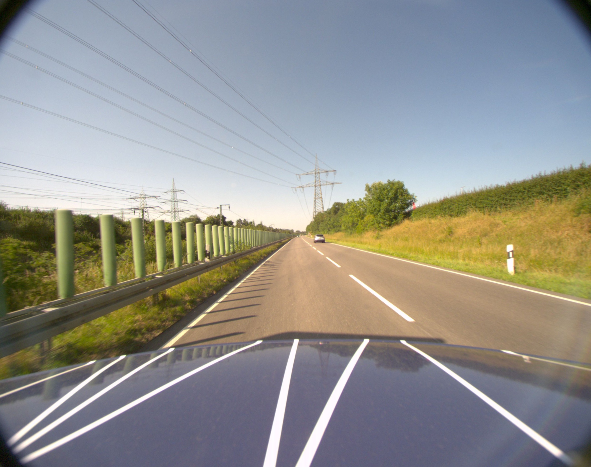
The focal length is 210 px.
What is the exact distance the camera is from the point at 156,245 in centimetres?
470

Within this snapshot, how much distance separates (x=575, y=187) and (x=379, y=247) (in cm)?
1190

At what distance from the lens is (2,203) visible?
28310 mm

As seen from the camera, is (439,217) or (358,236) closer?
(439,217)

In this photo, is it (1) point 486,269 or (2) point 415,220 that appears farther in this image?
(2) point 415,220

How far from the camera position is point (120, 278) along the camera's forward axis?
6.66 meters

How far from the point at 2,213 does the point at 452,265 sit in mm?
48086

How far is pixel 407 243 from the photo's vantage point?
18606 mm

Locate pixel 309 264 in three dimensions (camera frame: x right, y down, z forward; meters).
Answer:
(0.67, 1.52, 11.08)

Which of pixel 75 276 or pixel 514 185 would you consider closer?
pixel 75 276

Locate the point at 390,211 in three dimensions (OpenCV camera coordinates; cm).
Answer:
(1196, -312, 2657)

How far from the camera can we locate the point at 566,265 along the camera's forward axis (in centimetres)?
661

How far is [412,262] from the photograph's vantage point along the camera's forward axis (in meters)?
10.6

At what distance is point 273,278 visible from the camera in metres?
8.01

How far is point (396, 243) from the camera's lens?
20134 mm

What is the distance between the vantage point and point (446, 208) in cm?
1973

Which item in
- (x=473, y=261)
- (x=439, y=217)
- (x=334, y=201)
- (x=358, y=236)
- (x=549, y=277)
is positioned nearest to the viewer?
(x=549, y=277)

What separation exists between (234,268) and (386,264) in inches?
288

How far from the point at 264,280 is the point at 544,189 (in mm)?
16489

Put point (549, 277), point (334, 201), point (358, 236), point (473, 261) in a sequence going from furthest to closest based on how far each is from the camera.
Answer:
point (334, 201), point (358, 236), point (473, 261), point (549, 277)

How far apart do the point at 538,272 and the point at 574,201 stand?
580 cm

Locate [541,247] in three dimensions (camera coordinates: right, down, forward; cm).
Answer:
(1004, 49, 850)

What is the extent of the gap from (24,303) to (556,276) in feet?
47.8
